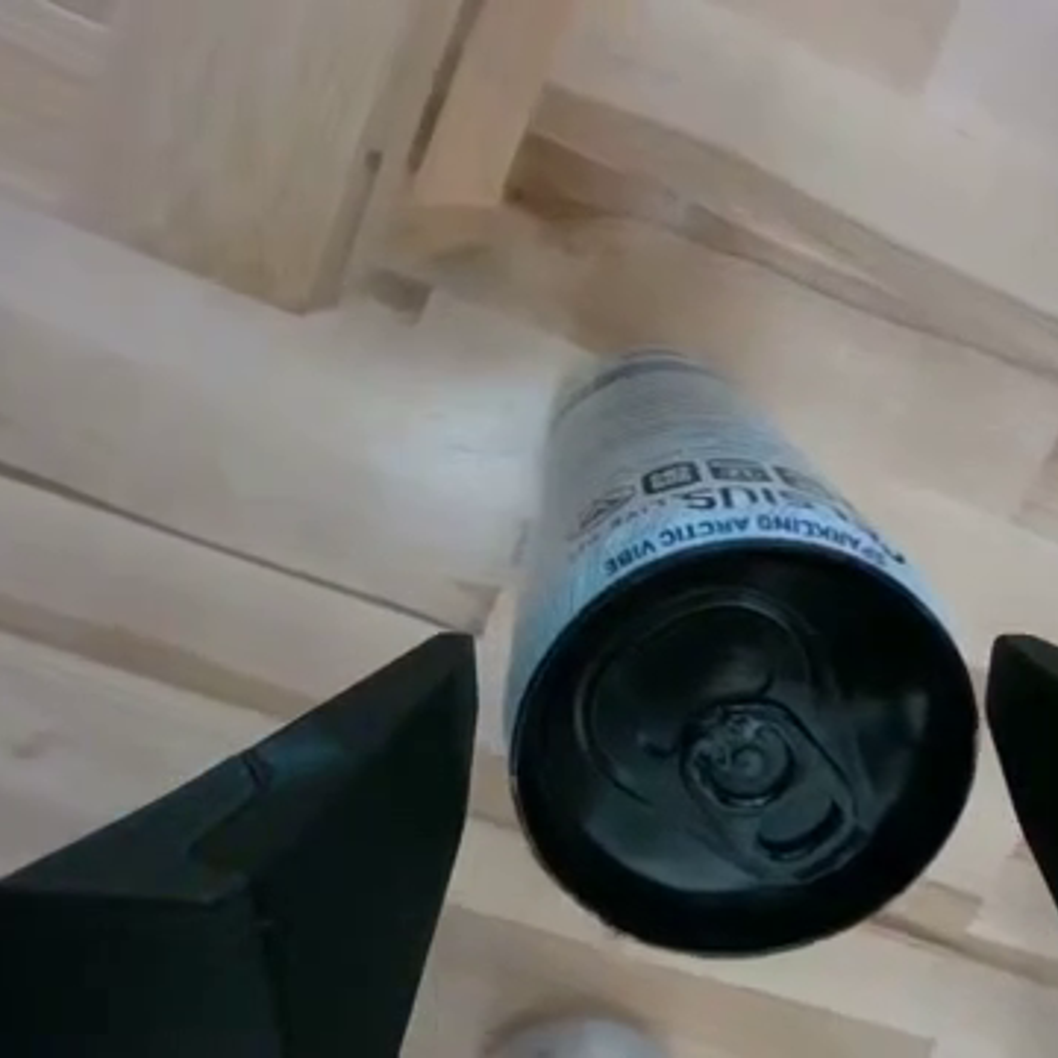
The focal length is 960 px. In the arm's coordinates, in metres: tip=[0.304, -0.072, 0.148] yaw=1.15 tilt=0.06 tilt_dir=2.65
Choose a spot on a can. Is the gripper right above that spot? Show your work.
Can: at (742, 721)
Where the gripper would land: (759, 683)
Error right in the image ≈ -0.002 m
Error up in the image ≈ -0.005 m
Image right, in the arm's axes = (cos(yaw), sin(yaw)) = (cos(1.15), sin(1.15)) = (0.408, 0.913)
Image up, in the arm's axes = (-sin(yaw), cos(yaw)) = (-0.913, 0.408)
Move = error right × image right + error up × image up = -0.002 × (0.408, 0.913) + (-0.005) × (-0.913, 0.408) = (0.004, -0.004) m
Target = tip + move = (0.304, -0.072) + (0.004, -0.004) = (0.308, -0.076) m
Distance to move = √(0.004² + (-0.004)²) = 0.006 m
Lined up (within 0.02 m)? 0.006 < 0.02, so yes
